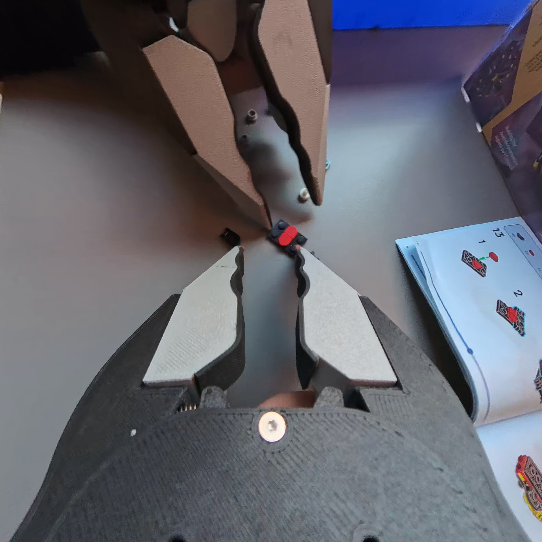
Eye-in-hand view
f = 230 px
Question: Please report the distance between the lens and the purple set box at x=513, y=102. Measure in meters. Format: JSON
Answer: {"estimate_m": 0.162}

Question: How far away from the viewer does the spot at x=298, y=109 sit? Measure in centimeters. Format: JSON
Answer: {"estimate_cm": 11.4}

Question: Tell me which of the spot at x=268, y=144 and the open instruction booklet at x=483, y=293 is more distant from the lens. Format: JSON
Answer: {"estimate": "spot at x=268, y=144"}

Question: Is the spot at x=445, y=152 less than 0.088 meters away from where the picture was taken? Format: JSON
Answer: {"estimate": false}

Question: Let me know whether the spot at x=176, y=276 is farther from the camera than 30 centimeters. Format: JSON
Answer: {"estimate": false}

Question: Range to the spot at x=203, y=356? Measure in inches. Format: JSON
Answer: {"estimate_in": 2.7}

